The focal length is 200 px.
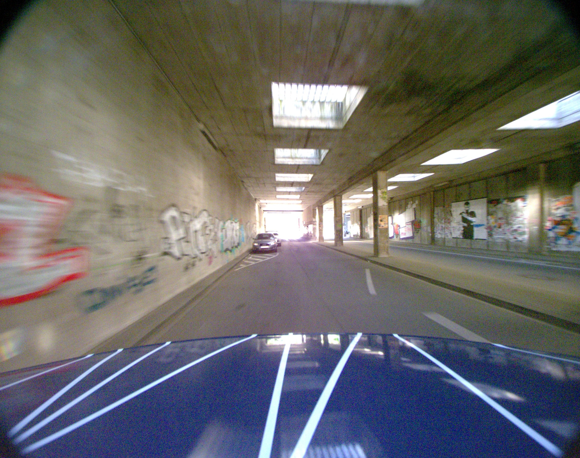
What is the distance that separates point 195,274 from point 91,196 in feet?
12.0

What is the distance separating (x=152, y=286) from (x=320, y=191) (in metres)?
15.0

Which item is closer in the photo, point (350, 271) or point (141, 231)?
point (141, 231)

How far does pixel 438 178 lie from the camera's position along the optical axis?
542 inches

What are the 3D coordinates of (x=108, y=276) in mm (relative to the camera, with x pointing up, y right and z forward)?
(-657, -2639, 2944)

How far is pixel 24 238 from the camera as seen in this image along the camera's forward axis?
1.98 meters

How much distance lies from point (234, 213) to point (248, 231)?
5118 millimetres

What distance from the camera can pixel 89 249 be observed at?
8.69 ft

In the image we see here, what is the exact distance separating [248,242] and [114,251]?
13.4 meters

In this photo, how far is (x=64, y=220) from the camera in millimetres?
2359

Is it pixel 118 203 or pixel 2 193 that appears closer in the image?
pixel 2 193

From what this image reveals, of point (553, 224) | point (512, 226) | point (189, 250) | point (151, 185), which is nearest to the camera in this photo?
point (151, 185)

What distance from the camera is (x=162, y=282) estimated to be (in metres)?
4.26

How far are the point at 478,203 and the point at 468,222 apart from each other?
1472 millimetres

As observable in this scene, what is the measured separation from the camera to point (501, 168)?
11.7 metres

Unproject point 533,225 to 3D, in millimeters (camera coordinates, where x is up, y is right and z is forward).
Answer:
(303, 12220, 10279)

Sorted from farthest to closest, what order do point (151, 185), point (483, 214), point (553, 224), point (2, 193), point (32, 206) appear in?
point (483, 214), point (553, 224), point (151, 185), point (32, 206), point (2, 193)

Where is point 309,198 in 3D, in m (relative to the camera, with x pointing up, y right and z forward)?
(3.42, 1.89, 21.32)

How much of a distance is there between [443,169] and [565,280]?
24.6ft

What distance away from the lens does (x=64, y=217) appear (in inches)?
92.6

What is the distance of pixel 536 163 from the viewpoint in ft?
33.1

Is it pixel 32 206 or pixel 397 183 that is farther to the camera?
pixel 397 183

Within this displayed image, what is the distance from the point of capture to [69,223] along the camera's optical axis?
240cm
